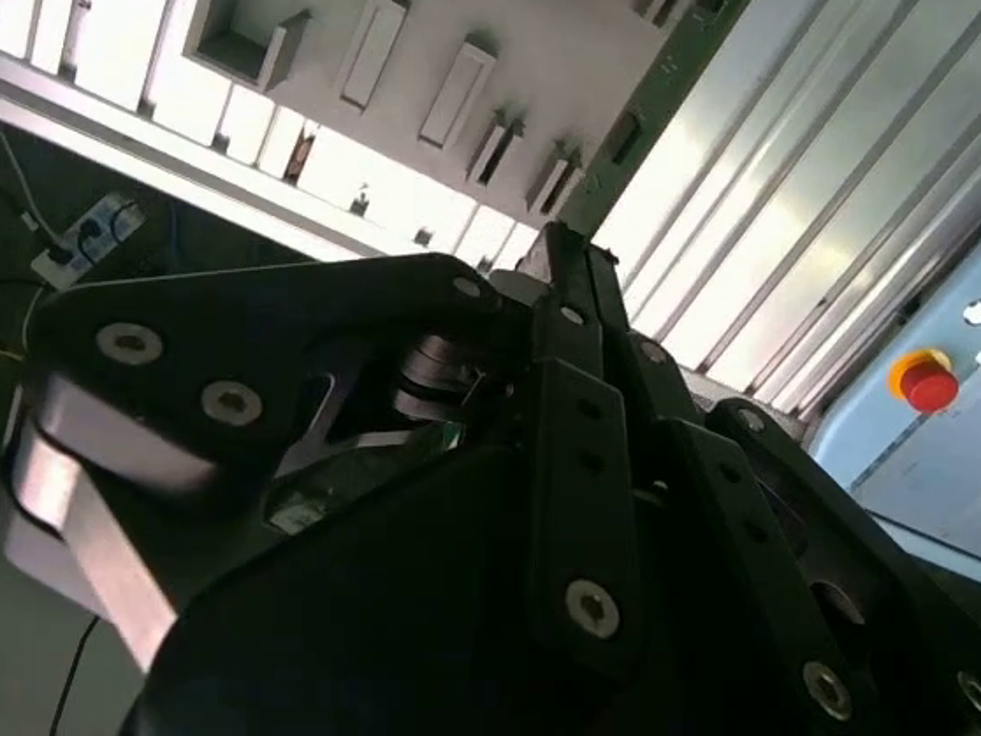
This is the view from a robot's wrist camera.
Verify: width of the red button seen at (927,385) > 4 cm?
no
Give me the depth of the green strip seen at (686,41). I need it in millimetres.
Its depth is about 175 mm.
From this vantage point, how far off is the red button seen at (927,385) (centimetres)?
It's 40.0 cm away.
